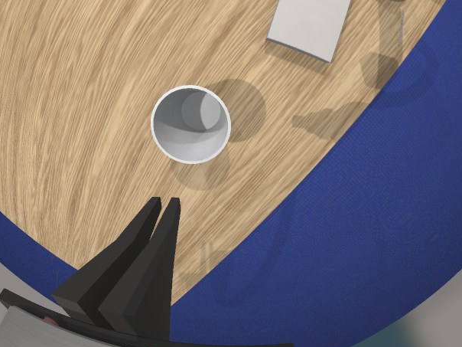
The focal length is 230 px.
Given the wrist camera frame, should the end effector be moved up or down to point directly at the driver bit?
Up
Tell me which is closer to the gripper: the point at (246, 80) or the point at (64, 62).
The point at (246, 80)
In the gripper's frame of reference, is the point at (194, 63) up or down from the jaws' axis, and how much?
0.074 metres up
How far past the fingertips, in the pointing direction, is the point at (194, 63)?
0.206 metres
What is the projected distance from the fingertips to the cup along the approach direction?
0.203 metres
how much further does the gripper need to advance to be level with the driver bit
0.201 metres
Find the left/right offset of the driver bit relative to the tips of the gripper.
0.284 metres to the right
